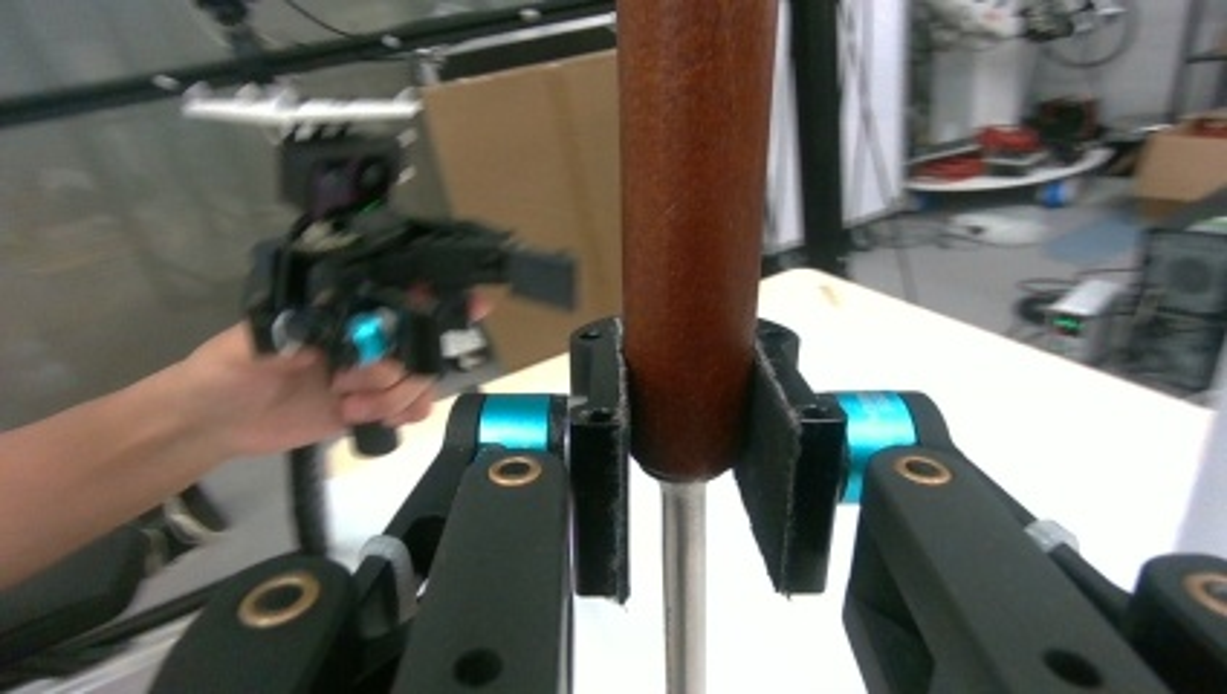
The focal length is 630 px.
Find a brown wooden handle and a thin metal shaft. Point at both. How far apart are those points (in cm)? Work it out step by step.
Brown wooden handle: pixel (695, 44), depth ≈ 7.0 cm
Thin metal shaft: pixel (684, 495), depth ≈ 9.5 cm
Gap across the image ≈ 5.6 cm
Depth gap = 9.5 − 7.0 = 2.5 cm
Total distance = √(gap across the image² + depth gap²) = √(5.6² + 2.5²) = 6.1 cm
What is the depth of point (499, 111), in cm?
176.3
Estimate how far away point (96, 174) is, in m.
2.056
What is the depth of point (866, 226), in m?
2.617
